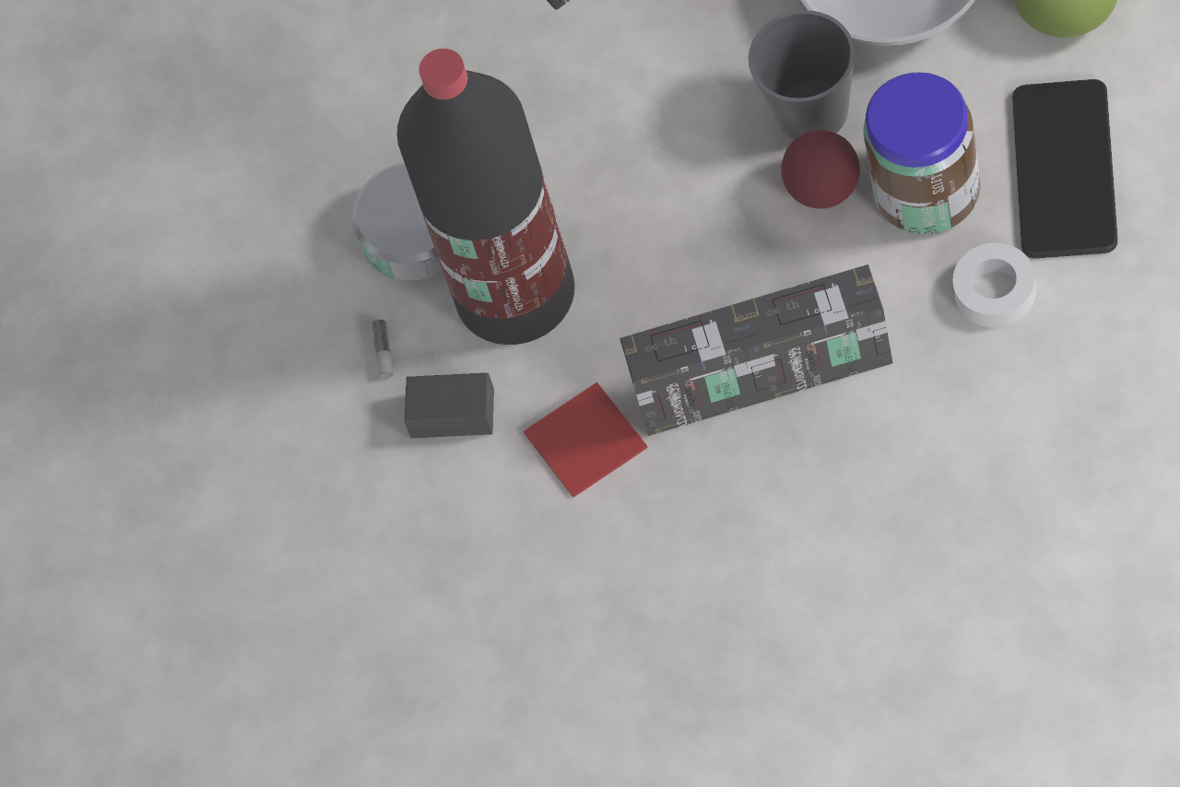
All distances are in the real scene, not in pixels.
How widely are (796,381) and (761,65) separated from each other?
9.48 inches

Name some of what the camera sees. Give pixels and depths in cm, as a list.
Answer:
- tile [585, 440]: 312.8 cm
- cup [804, 71]: 322.8 cm

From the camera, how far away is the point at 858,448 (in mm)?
3100

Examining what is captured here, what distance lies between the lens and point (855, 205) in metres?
3.188

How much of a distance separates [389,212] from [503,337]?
127 mm

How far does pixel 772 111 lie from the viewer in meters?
3.189

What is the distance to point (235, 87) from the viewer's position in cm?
330.9

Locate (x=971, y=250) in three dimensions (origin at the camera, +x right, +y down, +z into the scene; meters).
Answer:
(0.270, -0.101, 3.137)

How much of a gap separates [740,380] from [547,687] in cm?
25.4

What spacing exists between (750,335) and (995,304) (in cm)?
18.4

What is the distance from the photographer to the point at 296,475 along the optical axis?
3.153 meters

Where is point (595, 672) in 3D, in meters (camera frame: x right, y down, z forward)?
(0.003, 0.192, 3.050)

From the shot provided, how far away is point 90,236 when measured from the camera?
10.719ft

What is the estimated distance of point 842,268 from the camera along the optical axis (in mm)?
3166

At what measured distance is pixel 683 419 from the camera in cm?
311.8

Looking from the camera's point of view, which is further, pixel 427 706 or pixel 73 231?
pixel 73 231
